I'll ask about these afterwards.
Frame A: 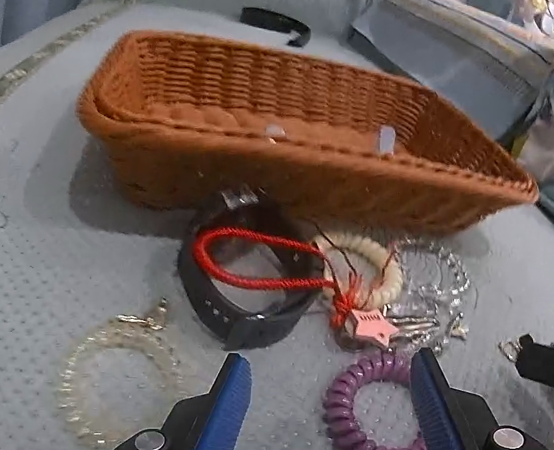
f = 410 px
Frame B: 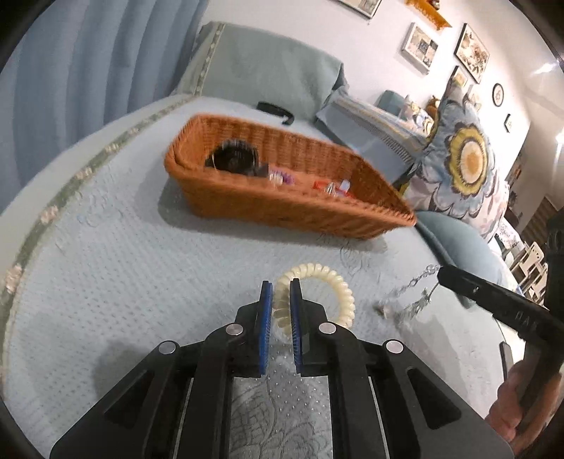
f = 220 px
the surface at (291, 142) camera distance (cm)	32
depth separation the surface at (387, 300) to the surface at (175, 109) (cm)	30
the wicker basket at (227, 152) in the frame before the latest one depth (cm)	18
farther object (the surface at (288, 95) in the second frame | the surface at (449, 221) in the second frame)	surface at (288, 95) in the second frame
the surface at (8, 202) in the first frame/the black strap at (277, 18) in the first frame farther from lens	black strap at (277, 18) in the first frame
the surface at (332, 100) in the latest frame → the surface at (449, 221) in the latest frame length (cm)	90
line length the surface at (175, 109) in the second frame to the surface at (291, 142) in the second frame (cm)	44
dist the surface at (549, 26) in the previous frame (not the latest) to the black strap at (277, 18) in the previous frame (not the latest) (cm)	91
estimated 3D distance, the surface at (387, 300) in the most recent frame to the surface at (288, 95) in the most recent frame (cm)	109
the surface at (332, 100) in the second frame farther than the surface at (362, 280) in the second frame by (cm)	76
